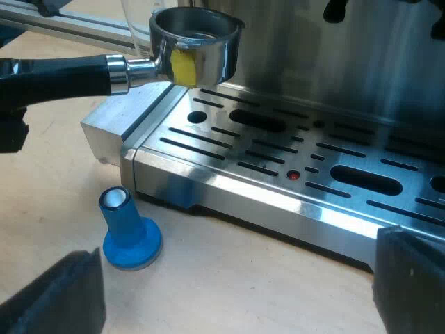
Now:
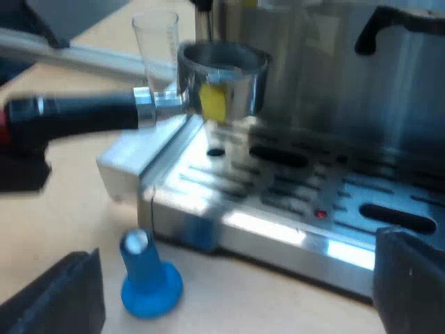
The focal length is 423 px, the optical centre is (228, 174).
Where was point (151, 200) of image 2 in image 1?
[133, 160]
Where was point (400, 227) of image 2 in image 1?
[368, 188]
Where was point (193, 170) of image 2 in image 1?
[175, 133]
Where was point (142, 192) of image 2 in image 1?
[125, 153]
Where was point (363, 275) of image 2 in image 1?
[331, 231]
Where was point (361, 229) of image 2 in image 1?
[331, 190]
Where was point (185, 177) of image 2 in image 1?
[167, 140]
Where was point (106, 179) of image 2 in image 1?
[92, 141]
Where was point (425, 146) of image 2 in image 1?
[399, 112]
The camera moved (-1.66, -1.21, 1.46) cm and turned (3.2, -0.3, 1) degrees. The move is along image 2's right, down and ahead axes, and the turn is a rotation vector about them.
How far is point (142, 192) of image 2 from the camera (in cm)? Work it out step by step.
Match in image 1: (125, 153)
Lens distortion: small
Without the rotation = (125, 153) rotated by (-3.2, 0.3, -1) degrees = (127, 178)
Parallax in x = 127 - 142 = -15 px
Pixels from centre = 127 - 228 = -101 px
Depth = (focal length * move right - pixels from centre * move ahead) / parallax = (423 * (-1.66) - (-101) * 1.46) / (-15) = (-702.18 - (-147.46)) / (-15) = -554.72 / (-15) = 37.0 cm
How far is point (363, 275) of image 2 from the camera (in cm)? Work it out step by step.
Match in image 1: (331, 231)
Lens distortion: small
Without the rotation = (331, 231) rotated by (-3.2, 0.3, -1) degrees = (335, 253)
Parallax in x = 335 - 363 = -28 px
Pixels from centre = 335 - 228 = 107 px
Depth = (focal length * move right - pixels from centre * move ahead) / parallax = (423 * (-1.66) - 107 * 1.46) / (-28) = (-702.18 - 156.22) / (-28) = -858.4 / (-28) = 30.7 cm
